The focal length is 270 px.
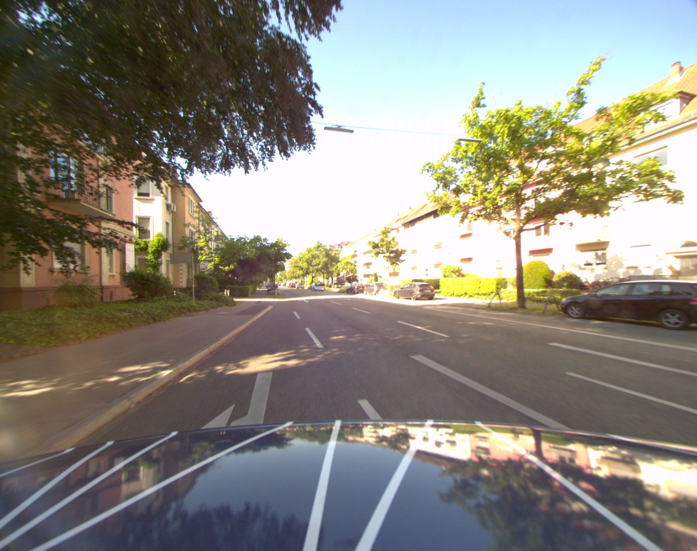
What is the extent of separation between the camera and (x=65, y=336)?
6360 mm

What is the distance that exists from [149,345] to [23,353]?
219cm

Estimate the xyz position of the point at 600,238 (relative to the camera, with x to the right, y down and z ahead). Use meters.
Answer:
(18.01, -2.63, 20.32)

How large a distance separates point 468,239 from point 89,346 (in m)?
35.3

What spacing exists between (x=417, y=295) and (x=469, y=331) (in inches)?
534

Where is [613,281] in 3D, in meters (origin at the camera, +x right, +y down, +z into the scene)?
(18.75, 0.47, 20.05)

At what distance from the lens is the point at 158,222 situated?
79.4 ft

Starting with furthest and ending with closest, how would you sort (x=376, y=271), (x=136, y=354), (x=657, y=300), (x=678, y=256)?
(x=376, y=271), (x=678, y=256), (x=657, y=300), (x=136, y=354)

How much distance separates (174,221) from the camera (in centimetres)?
2810

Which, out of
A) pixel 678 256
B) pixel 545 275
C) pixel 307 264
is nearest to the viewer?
pixel 678 256

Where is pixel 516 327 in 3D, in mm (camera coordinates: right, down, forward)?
(5459, 1717, 9068)

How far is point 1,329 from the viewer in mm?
6260

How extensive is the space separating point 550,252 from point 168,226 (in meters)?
35.6

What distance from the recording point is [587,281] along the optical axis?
2158 centimetres

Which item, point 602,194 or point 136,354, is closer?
point 136,354

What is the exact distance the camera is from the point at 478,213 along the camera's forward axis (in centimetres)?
1589

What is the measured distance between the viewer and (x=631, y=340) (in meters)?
7.38

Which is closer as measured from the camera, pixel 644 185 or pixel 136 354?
pixel 136 354

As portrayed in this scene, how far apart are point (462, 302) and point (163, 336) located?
1866 centimetres

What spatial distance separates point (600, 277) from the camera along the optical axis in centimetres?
2081

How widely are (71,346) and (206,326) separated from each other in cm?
398

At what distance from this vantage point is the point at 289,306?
19.2 metres

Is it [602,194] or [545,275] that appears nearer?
[602,194]
